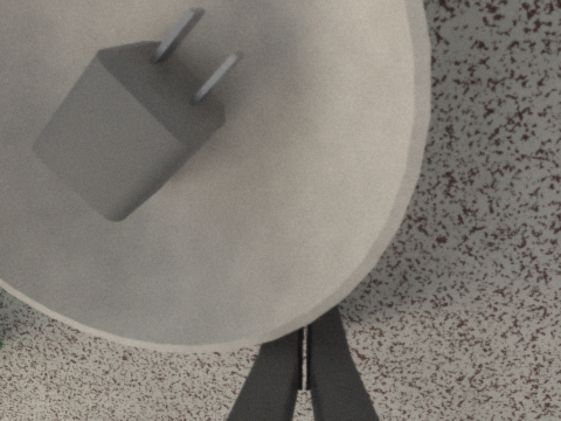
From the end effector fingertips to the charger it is 8.7 centimeters.
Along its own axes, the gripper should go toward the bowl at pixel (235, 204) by 2.2 centimeters to the left and 4.3 centimeters up.
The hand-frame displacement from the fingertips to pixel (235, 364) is 2.8 centimeters to the left, 2.9 centimeters down and 1.5 centimeters forward.
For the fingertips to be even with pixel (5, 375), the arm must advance 4.2 centimeters.
